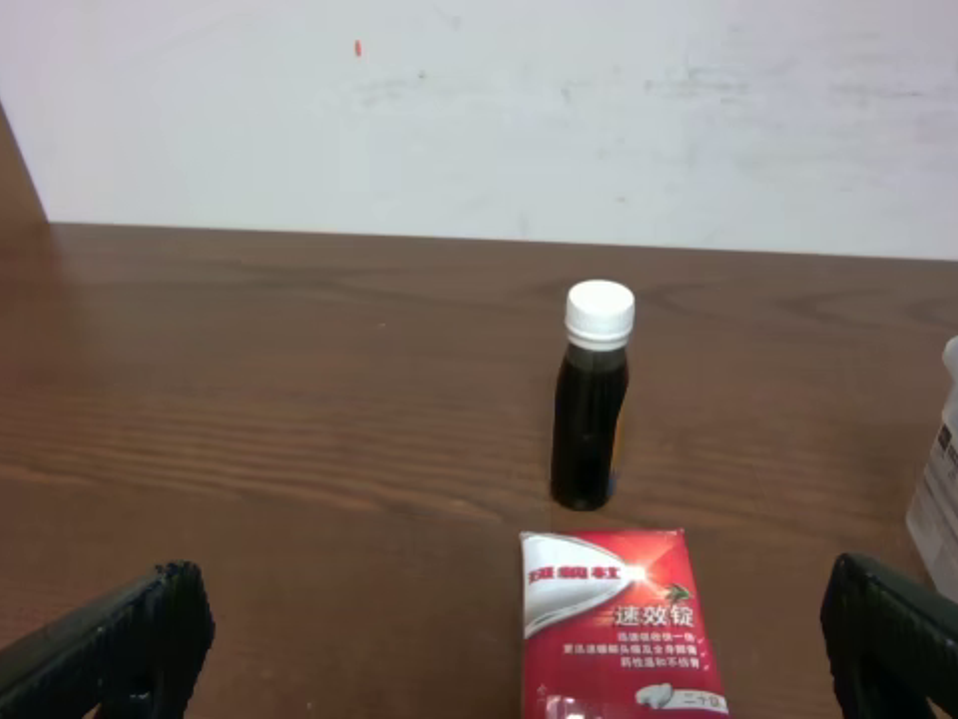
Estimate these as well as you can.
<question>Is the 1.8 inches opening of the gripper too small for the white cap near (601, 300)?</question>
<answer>No</answer>
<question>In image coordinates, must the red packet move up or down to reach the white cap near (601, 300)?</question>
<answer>up</answer>
